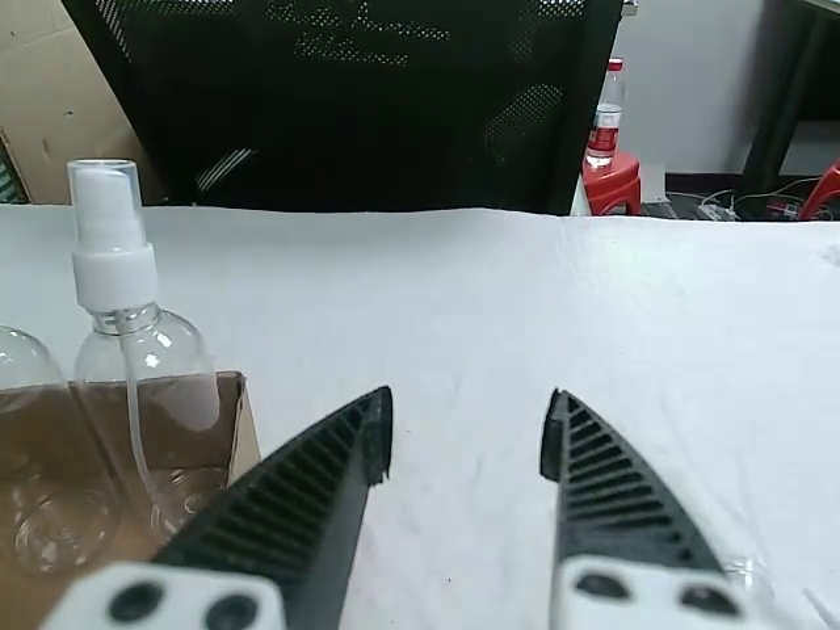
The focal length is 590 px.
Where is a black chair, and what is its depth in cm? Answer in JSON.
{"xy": [343, 92], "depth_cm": 51.7}
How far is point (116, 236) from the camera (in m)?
0.176
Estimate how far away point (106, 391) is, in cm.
19.3
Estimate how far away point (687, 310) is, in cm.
35.9
